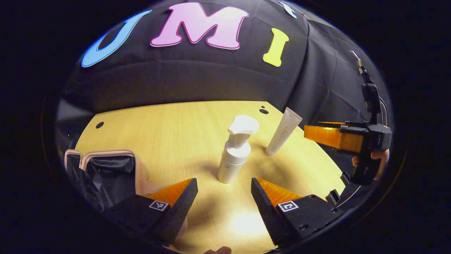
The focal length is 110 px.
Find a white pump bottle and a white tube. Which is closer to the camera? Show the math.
White pump bottle: at (245, 126), depth ~ 14.2 cm
White tube: at (291, 119), depth ~ 25.1 cm
Comparison: 14.2 < 25.1
Closer to the camera: white pump bottle
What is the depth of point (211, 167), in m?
0.284
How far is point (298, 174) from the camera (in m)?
0.306
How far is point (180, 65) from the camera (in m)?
0.352
